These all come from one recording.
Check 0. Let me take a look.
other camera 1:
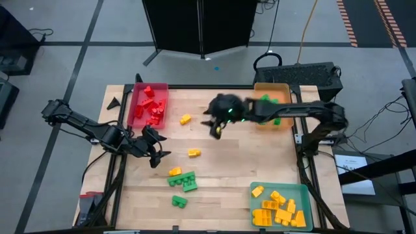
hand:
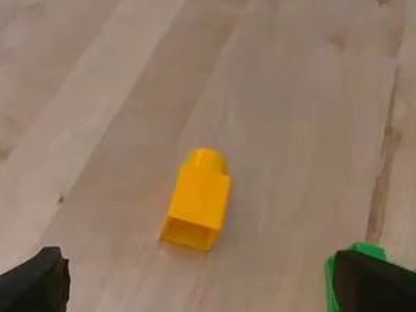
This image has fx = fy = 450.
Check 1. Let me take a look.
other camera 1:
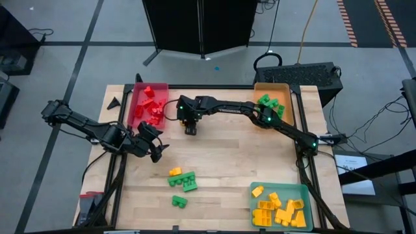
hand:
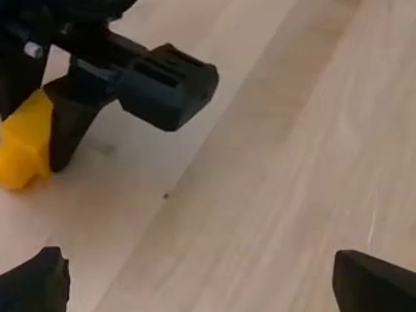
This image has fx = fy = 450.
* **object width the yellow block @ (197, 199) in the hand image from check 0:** 0.033 metres
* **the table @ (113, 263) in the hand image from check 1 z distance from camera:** 0.265 metres
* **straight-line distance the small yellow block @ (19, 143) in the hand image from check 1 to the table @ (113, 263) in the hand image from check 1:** 0.090 metres
